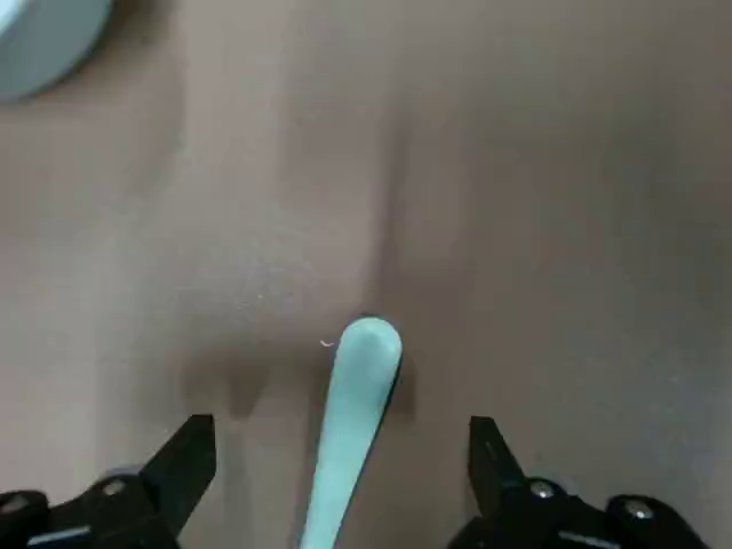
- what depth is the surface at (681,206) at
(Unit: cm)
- 15.2 cm
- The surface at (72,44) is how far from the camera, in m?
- 0.129 m
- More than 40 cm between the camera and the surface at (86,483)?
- No
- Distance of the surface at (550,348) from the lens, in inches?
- 6.2 in
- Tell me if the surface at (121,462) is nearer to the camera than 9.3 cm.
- No
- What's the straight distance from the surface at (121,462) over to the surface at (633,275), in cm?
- 19.6 cm
